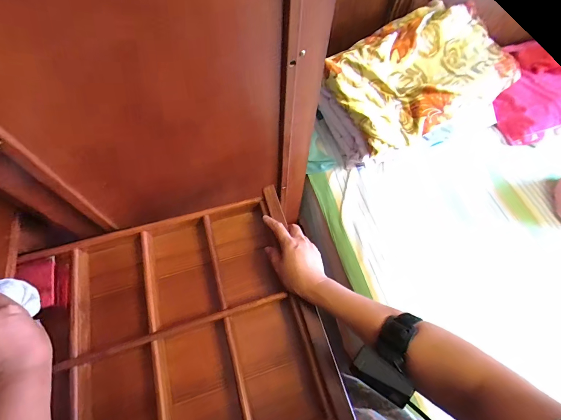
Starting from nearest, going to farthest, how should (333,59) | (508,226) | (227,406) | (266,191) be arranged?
(227,406), (266,191), (333,59), (508,226)

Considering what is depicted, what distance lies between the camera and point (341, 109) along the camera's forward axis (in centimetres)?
81.9

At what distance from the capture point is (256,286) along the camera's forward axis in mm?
540

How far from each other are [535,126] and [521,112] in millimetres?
71

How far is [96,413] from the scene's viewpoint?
42.8cm

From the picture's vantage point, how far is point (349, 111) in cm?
79.6

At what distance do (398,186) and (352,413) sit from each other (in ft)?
2.842

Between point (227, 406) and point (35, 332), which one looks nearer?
point (35, 332)

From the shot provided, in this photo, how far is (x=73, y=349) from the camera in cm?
43.4

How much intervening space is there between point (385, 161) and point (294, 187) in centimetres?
43.1

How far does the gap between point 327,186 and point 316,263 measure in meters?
0.500

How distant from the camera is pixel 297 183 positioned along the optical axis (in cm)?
70.8

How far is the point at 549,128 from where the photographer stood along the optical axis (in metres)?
1.033

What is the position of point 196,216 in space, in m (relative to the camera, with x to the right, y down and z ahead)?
(-0.155, 0.012, 0.538)

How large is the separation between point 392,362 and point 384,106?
0.695m

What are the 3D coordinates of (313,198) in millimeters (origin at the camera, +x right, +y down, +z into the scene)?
(114, -38, 971)

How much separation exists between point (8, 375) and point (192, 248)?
28.8cm

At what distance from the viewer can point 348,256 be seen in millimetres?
860

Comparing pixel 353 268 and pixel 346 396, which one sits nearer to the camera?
pixel 346 396

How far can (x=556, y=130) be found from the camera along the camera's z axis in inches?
40.44

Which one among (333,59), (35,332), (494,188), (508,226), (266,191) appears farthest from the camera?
(508,226)

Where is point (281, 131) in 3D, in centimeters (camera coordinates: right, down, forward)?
(0.3, -14.1, 51.1)

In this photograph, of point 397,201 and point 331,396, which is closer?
point 331,396
